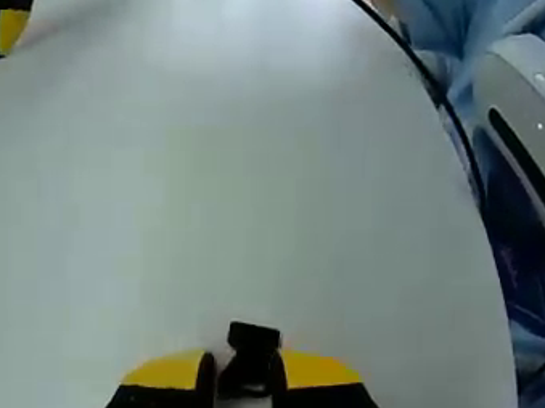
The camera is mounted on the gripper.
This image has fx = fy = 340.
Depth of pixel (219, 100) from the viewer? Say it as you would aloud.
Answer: Twenty-two centimetres
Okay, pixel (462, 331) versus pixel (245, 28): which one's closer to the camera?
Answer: Pixel (462, 331)
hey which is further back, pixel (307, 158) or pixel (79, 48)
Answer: Pixel (79, 48)
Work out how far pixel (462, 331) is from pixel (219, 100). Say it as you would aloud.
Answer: Twenty centimetres
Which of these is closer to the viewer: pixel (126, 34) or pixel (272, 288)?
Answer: Pixel (272, 288)
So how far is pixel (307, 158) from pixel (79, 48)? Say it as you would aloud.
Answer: Twenty-two centimetres
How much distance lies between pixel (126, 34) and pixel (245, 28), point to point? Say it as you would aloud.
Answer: Twelve centimetres
